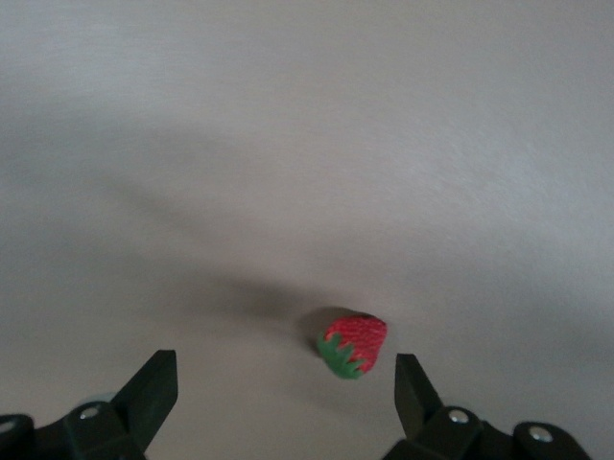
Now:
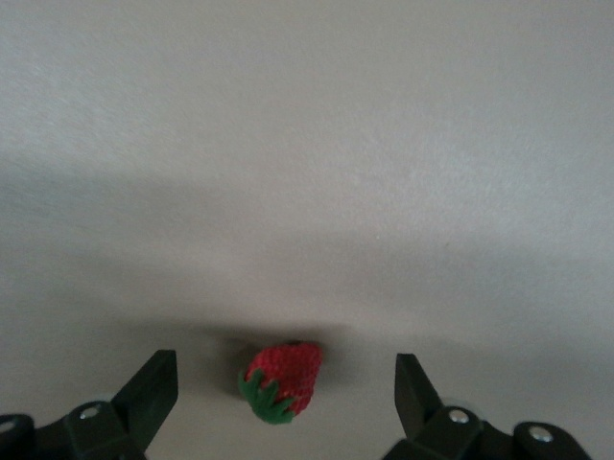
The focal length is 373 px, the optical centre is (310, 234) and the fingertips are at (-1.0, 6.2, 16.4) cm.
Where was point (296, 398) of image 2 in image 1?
[365, 360]
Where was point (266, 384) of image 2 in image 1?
[343, 346]
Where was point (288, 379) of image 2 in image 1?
[361, 345]
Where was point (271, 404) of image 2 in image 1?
[346, 362]
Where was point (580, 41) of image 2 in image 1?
out of view
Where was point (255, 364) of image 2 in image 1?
[334, 328]
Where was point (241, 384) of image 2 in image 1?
[320, 343]
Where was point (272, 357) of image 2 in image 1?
[348, 325]
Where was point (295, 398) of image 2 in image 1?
[365, 360]
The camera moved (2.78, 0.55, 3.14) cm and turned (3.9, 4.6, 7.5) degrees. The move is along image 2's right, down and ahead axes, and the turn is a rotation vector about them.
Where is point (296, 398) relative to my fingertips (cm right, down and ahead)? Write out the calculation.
Same point in image 1: (365, 360)
Lens distortion: small
Corrected for the turn = (365, 360) rotated by (-3.9, -4.6, -7.5) degrees = (354, 381)
Shift in x = 354 - 296 = 58 px
Pixels from centre = 354 - 310 = 44 px
Depth = (focal length * move right - pixels from centre * move ahead) / shift = (373 * 2.78 - 44 * 3.14) / 58 = (1036.94 - 138.16) / 58 = 898.78 / 58 = 15.5 cm
Right of the camera = (x - centre x) * depth / focal length = (296 - 310) * 15.5 / 373 = -0.6 cm
Down from the camera = (y - centre y) * depth / focal length = (398 - 234) * 15.5 / 373 = 6.8 cm
Offset = (right, down, depth) - fingertips = (-0.6, 6.8, 15.5) - (-1.0, 6.2, 16.4) = (0.4, 0.6, -0.9) cm
Would closing now pinch that exact spot? yes
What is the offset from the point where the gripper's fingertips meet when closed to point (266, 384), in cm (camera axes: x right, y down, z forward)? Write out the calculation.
Same point in image 1: (343, 346)
Lens distortion: small
Corrected for the turn = (343, 346) rotated by (-3.9, -4.6, -7.5) degrees = (330, 370)
Shift in x = 330 - 266 = 64 px
Pixels from centre = 330 - 310 = 20 px
Depth = (focal length * move right - pixels from centre * move ahead) / shift = (373 * 2.78 - 20 * 3.14) / 64 = (1036.94 - 62.8) / 64 = 974.14 / 64 = 15.2 cm
Right of the camera = (x - centre x) * depth / focal length = (266 - 310) * 15.2 / 373 = -1.8 cm
Down from the camera = (y - centre y) * depth / focal length = (384 - 234) * 15.2 / 373 = 6.1 cm
Offset = (right, down, depth) - fingertips = (-1.8, 6.1, 15.2) - (-1.0, 6.2, 16.4) = (-0.8, -0.1, -1.2) cm
Would closing now pinch that exact spot? yes
